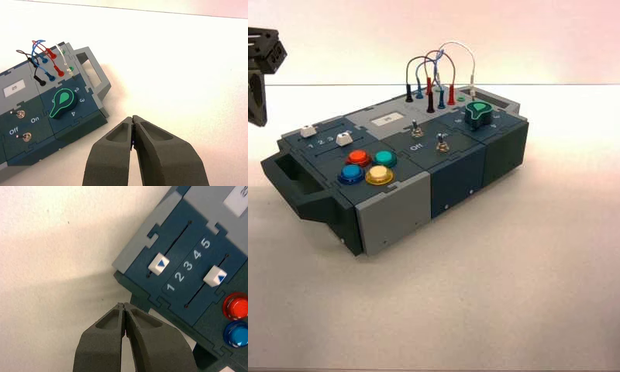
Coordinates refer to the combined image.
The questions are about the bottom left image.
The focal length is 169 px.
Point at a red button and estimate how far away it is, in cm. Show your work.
Pixel: (237, 306)
Edges: (232, 292), (240, 318)
Apparent span = √((240 - 232)² + (318 - 292)²) = 27 px
Actual span ≈ 2.9 cm
Distance from the camera = focal length × actual span / apparent span = 169 × 2.9 / 27 = 18.2 cm
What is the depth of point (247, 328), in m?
0.188
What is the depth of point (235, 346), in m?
0.190
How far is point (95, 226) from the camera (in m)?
0.253
